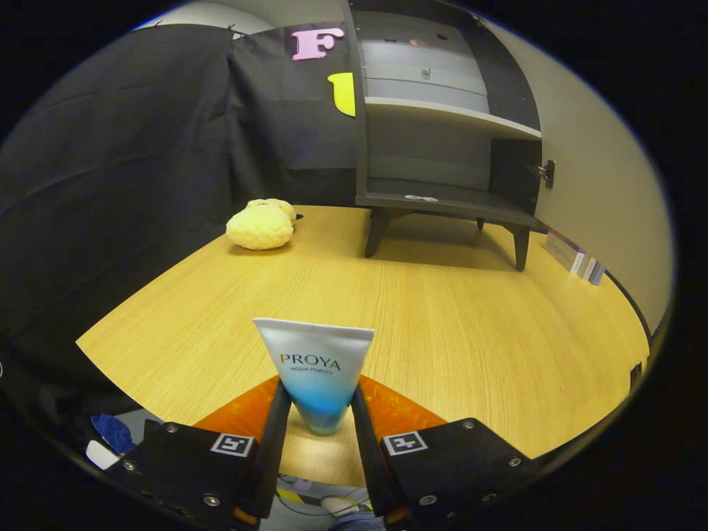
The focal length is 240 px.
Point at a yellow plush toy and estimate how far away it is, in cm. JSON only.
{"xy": [259, 227], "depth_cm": 43.2}
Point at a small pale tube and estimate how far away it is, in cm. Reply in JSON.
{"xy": [318, 351], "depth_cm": 9.6}
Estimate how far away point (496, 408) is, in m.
0.155
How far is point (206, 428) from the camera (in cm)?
7.2
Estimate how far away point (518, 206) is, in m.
0.367
